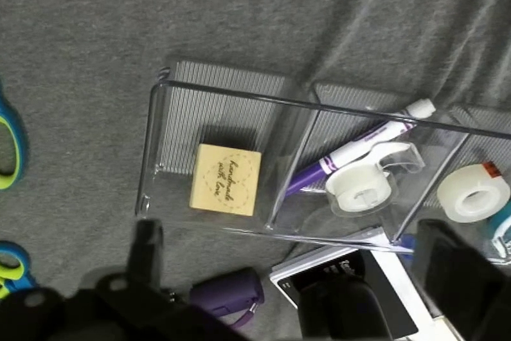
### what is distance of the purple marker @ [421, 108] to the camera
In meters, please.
0.366 m

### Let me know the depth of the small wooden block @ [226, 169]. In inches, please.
14.7 in

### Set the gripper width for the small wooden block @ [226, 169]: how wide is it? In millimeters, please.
51 mm

